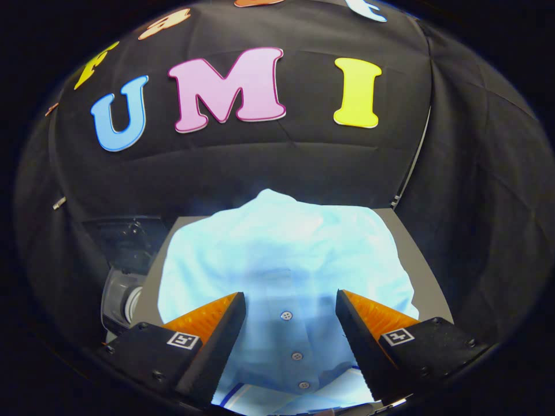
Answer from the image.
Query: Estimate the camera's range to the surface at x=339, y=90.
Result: ~45.5 cm
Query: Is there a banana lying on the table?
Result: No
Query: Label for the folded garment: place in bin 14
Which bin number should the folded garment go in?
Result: Bin 14
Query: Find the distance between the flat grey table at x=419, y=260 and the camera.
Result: ~18.6 cm
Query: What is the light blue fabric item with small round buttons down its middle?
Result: A piece of clothing
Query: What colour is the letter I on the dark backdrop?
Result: Yellow
